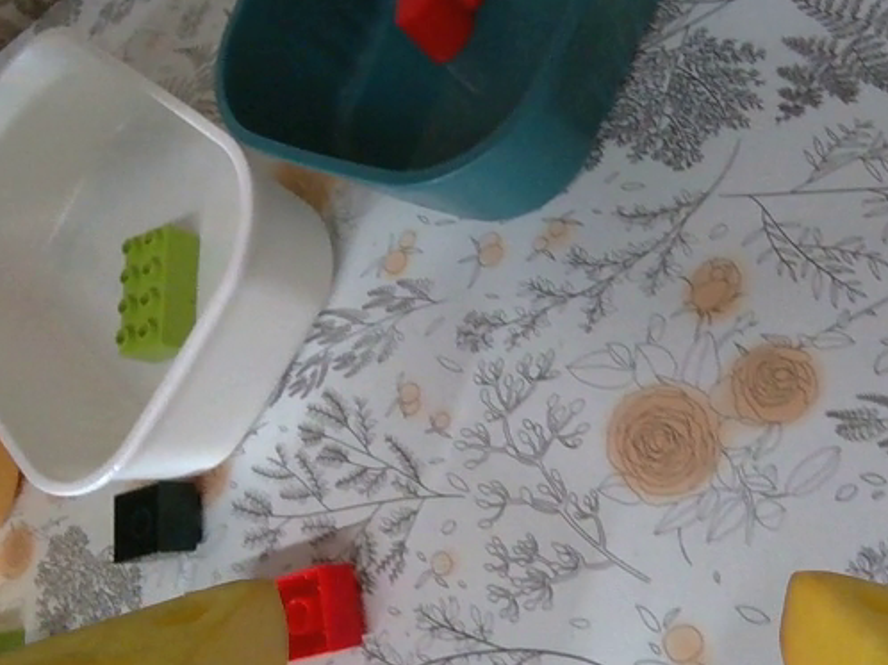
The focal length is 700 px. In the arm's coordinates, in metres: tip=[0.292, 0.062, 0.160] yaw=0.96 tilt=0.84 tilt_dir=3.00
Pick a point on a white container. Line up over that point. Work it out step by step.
White container: pixel (79, 155)
Where the gripper would land: (741, 576)
Gap right in the image ≈ -0.353 m
Gap up in the image ≈ 0.237 m
Image right, in the arm's axes = (cos(yaw), sin(yaw)) = (cos(0.96), sin(0.96)) = (0.574, 0.819)
Image up, in the arm's axes = (-sin(yaw), cos(yaw)) = (-0.819, 0.574)
Move = gap right × image right + gap up × image up = -0.353 × (0.574, 0.819) + 0.237 × (-0.819, 0.574) = (-0.397, -0.153) m
Target = tip + move = (0.292, 0.062) + (-0.397, -0.153) = (-0.105, -0.091) m
Distance to move = √((-0.397)² + (-0.153)²) = 0.425 m
Lined up before the move (within 0.02 m)? 0.425 ≥ 0.02, so no
